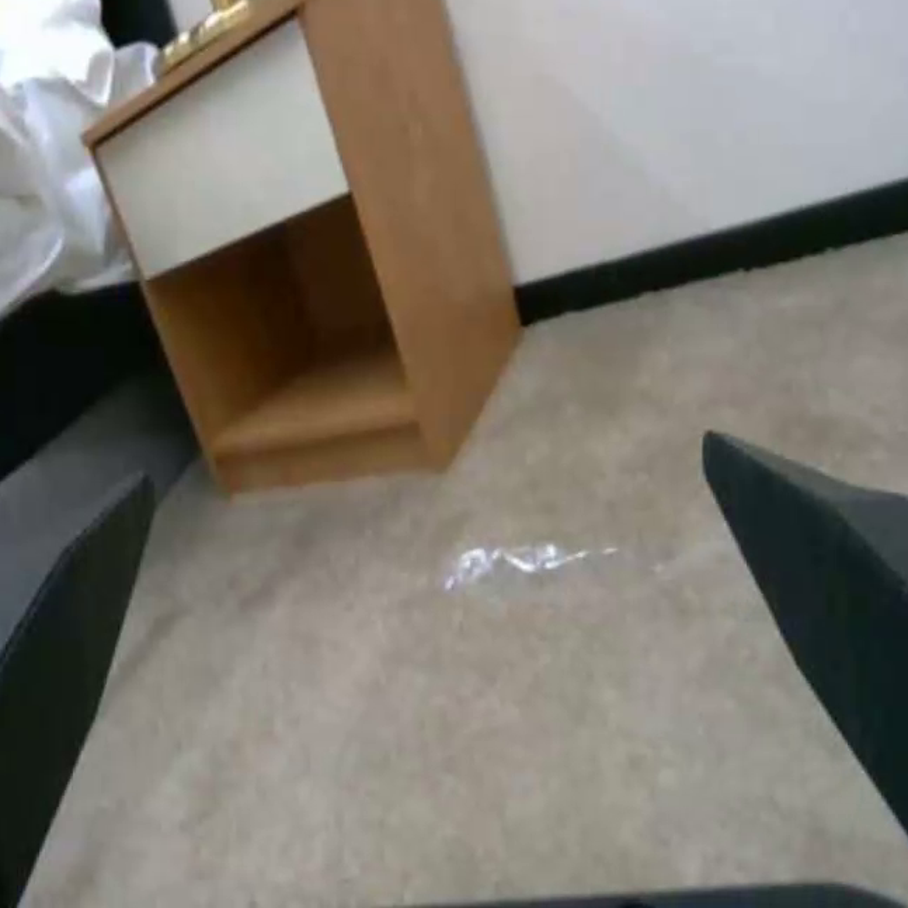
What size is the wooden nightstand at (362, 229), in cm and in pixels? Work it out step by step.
Physical size ~ 49.3 cm
Endpoints: (146, 300), (489, 189)
Size in the image = sqrt((489 - 146)**2 + (300 - 189)**2) = 361 px
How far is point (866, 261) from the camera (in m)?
0.779
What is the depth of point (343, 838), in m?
0.488
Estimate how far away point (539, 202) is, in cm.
98.7
